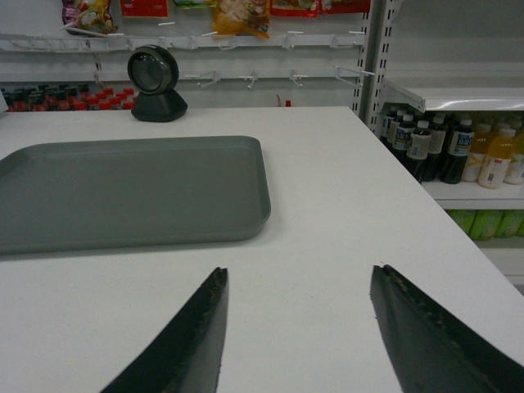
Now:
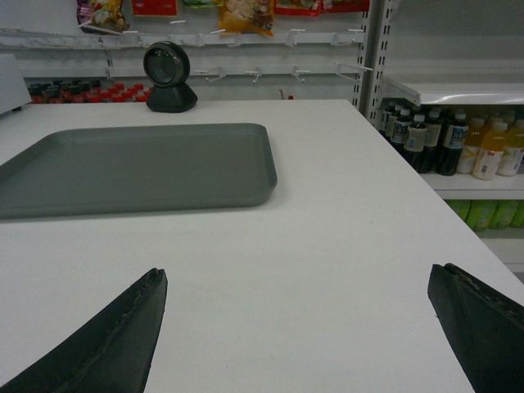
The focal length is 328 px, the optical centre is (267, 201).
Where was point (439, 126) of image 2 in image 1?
[443, 132]
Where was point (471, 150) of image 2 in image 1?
[477, 157]
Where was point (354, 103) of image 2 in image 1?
[355, 108]
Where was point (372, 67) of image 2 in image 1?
[374, 71]
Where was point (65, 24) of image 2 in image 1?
[49, 26]
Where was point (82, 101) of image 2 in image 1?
[66, 108]
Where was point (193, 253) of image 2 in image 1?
[168, 308]
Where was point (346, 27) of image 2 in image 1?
[346, 29]
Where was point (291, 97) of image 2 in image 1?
[288, 103]
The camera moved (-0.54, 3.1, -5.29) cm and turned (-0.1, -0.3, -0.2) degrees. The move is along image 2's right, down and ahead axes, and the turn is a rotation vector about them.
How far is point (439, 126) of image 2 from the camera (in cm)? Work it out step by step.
Same point in image 1: (443, 132)
Lens distortion: small
Without the rotation = (443, 132) rotated by (0.1, 0.3, 0.2) degrees = (446, 132)
Shift in x = 446 − 439 = 7 px, too small to triangulate
Depth ≈ 107.1 cm
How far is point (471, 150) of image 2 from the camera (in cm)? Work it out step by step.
Same point in image 1: (477, 157)
Lens distortion: small
Without the rotation = (477, 157) rotated by (0.1, 0.3, 0.2) degrees = (480, 157)
Shift in x = 480 − 471 = 9 px, too small to triangulate
Depth ≈ 109.9 cm
